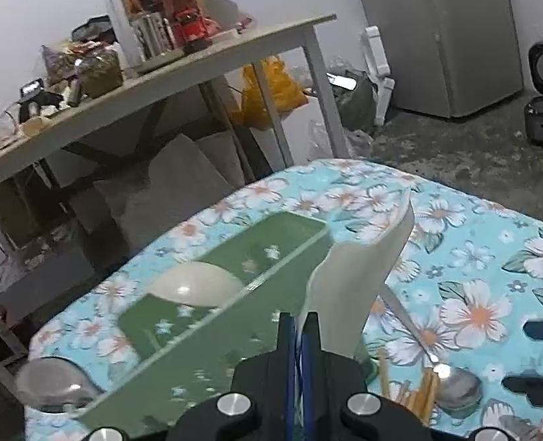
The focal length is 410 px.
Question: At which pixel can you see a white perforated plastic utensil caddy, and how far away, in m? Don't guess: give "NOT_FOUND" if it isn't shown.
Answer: NOT_FOUND

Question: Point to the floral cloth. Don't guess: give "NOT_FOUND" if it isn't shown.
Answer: column 496, row 280

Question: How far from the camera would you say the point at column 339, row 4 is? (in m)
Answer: 2.12 m

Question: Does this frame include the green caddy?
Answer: Yes

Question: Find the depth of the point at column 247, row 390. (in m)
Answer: 0.09 m

